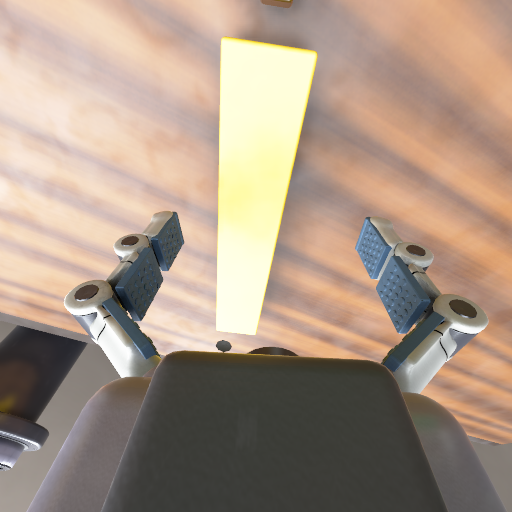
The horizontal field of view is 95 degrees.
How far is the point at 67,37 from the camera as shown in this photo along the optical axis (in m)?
0.13

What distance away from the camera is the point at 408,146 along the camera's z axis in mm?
158

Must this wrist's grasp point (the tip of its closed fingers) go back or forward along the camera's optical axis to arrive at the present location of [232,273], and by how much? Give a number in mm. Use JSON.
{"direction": "forward", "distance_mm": 59}

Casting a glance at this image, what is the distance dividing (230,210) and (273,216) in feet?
0.10

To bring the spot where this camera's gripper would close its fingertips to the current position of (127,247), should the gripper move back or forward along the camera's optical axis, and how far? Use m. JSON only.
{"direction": "back", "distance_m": 0.033}

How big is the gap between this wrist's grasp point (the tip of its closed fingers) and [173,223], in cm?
5.5

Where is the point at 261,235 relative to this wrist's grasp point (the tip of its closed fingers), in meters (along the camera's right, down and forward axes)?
(-0.004, 0.001, 0.032)

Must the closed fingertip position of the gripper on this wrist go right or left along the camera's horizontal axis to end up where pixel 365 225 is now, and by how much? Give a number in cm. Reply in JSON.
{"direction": "right", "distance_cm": 5.3}

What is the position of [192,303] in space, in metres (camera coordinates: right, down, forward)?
(-0.077, 0.058, 0.282)

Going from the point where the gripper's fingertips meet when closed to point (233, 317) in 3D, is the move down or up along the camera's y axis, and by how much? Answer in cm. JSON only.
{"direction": "down", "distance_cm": 7.9}

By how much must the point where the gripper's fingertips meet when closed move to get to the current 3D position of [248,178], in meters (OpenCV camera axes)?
(-0.013, -0.032, 0.005)

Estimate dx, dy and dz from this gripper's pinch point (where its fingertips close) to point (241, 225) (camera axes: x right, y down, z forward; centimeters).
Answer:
(-1.8, -0.6, 2.7)

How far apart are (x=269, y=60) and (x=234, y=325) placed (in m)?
0.22

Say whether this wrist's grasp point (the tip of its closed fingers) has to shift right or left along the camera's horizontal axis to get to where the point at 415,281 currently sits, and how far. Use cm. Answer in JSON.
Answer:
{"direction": "right", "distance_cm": 5.5}

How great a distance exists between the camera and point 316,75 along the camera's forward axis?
137 millimetres

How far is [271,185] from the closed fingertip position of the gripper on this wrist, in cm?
2.9

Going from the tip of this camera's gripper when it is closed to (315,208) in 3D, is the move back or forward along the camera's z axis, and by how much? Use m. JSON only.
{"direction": "forward", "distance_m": 0.053}

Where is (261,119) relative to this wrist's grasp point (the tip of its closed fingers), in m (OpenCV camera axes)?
(-0.005, -0.057, -0.016)

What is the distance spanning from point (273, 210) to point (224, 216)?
0.113ft

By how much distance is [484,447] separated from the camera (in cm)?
165.1
